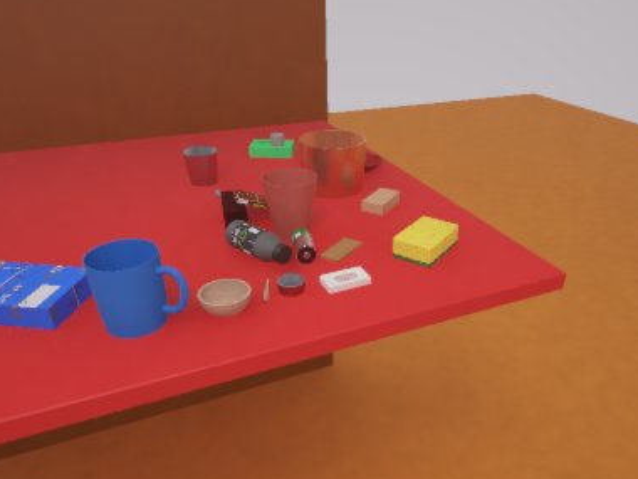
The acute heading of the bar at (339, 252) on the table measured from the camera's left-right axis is 56 deg.
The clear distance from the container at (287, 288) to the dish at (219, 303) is 4.2cm.
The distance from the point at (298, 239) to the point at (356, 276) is 11.8cm.
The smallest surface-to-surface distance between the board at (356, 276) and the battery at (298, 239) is 5.3cm.
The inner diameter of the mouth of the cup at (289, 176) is 8.7cm.
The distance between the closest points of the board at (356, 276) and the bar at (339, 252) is 4.2cm.
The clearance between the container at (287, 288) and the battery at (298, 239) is 5.2cm.
